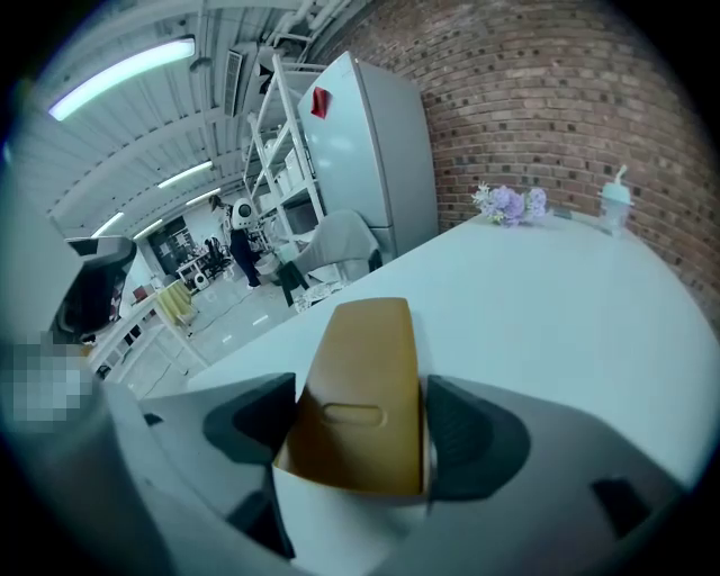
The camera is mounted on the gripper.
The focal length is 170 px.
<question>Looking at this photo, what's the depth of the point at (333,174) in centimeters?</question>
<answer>Its depth is about 83.8 centimetres.</answer>
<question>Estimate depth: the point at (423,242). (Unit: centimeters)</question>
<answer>I'd estimate 102.1 centimetres.</answer>
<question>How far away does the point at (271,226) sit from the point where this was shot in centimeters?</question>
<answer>Somewhere near 229.3 centimetres.</answer>
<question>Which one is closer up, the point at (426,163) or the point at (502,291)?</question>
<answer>The point at (502,291) is nearer the lens.</answer>
